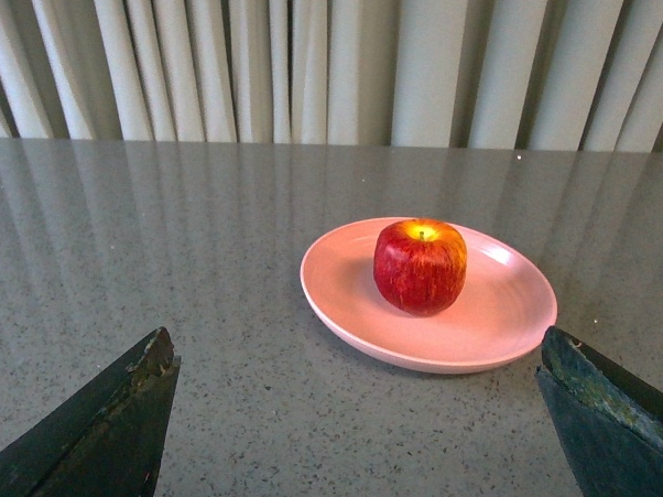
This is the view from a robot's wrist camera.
When the plate at (x=504, y=321) is dragged toward the photo's centre, which side of it leads, right or left?
Answer:
Left.
If I crop the image to keep only what lies left of the gripper, will the apple still be in the crop?
Answer:
No.
